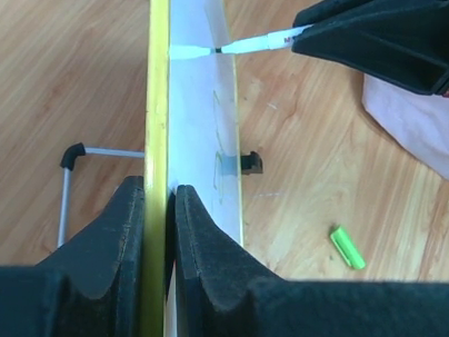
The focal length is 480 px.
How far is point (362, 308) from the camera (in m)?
0.03
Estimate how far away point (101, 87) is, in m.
0.42
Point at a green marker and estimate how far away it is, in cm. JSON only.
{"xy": [341, 240], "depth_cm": 43.1}
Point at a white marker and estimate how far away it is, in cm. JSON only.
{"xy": [276, 40], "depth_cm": 27.6}
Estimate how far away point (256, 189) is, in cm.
43.5
